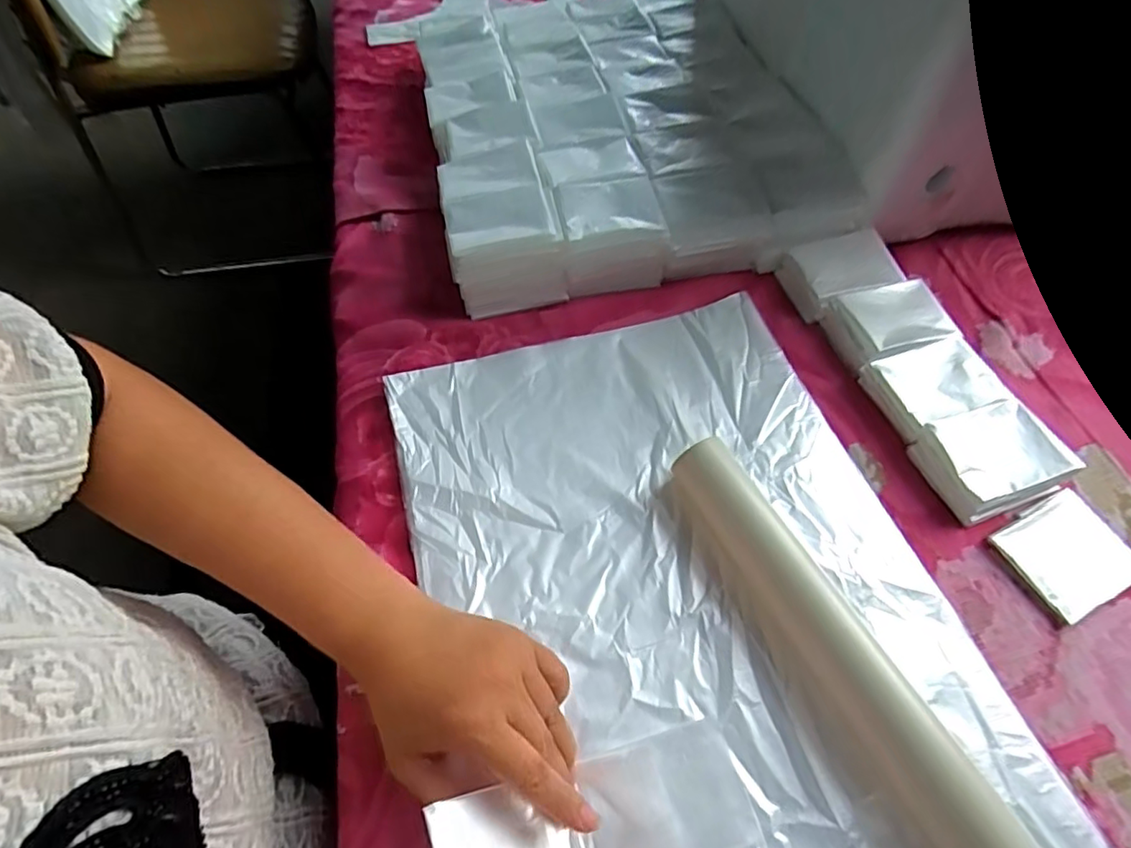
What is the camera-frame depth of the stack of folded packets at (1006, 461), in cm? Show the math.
Edge pixels: (930, 486), (1048, 427)
True size across the view ≈ 9.5 cm
Apparent size = √((1048 − 930)² + (486 − 427)²) = 132 px
Focal length ≈ 560 px
Depth = focal length × true size / apparent size = 560 × 9.5 / 132 = 40.3 cm
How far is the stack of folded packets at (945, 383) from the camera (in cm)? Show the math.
Edge pixels: (858, 378), (1013, 396)
True size across the view ≈ 12.0 cm
Apparent size = √((1013 − 858)² + (396 − 378)²) = 156 px
Depth = focal length × true size / apparent size = 560 × 12.0 / 156 = 43.1 cm
